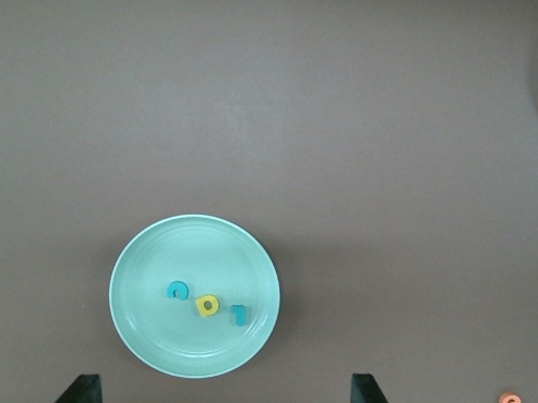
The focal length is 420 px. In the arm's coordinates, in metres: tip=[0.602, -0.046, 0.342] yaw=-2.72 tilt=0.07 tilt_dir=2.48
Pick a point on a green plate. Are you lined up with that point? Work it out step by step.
Green plate: at (194, 252)
Spot straight below the gripper: (236, 234)
Error right in the image ≈ -0.050 m
Error up in the image ≈ -0.023 m
Image right, in the arm's axes = (cos(yaw), sin(yaw)) = (cos(-2.72), sin(-2.72)) = (-0.912, -0.409)
Image up, in the arm's axes = (-sin(yaw), cos(yaw)) = (0.409, -0.912)
Move = error right × image right + error up × image up = -0.050 × (-0.912, -0.409) + (-0.023) × (0.409, -0.912) = (0.036, 0.041) m
Target = tip + move = (0.602, -0.046) + (0.036, 0.041) = (0.638, -0.005) m
Length of the move = √(0.036² + 0.041²) = 0.055 m
Lined up (within 0.02 m)? 0.055 ≥ 0.02, so no
